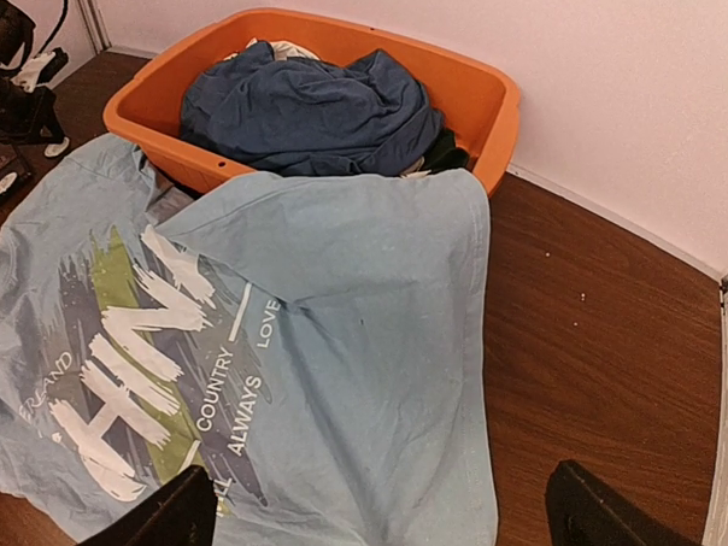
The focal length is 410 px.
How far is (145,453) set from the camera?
10.34 inches

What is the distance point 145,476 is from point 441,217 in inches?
11.34

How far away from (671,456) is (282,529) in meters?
0.364

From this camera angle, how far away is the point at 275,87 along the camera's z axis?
0.379 metres

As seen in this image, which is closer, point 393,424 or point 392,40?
point 393,424

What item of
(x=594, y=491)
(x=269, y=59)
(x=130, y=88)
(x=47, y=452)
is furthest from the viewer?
(x=269, y=59)

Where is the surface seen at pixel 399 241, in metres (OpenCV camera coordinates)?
(0.023, -0.021, 0.268)

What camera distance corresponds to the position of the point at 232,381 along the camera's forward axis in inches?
12.50

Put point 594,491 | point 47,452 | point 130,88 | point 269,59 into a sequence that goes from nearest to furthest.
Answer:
point 594,491 → point 47,452 → point 130,88 → point 269,59

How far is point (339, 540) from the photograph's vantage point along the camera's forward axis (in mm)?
252

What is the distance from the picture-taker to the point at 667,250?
435mm

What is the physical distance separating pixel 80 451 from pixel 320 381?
21.0cm

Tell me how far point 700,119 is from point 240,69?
20.13 inches

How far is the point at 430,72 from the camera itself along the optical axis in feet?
1.397

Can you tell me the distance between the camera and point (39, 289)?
1.106ft

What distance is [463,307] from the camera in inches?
11.03

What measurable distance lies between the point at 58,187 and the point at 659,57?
68.9cm

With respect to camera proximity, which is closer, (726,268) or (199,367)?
(199,367)

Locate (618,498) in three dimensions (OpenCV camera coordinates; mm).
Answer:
(52, 47, 64)

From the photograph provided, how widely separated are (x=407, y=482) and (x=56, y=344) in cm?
34.3

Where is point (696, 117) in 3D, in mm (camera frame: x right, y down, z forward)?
(358, -169, 318)

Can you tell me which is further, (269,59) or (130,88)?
(269,59)

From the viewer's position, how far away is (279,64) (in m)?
0.385
